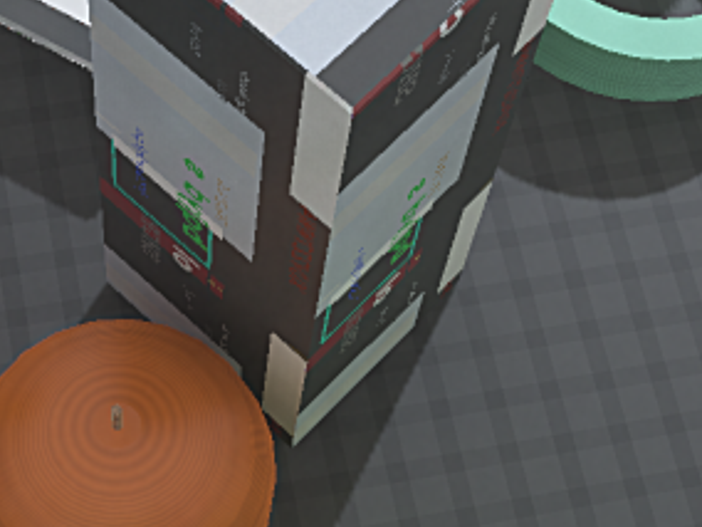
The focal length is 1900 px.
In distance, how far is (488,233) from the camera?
0.554m

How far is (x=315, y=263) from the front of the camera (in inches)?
16.38

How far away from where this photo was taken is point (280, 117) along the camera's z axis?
1.234 ft

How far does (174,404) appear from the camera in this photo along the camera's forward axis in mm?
449

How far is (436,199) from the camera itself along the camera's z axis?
1.488ft
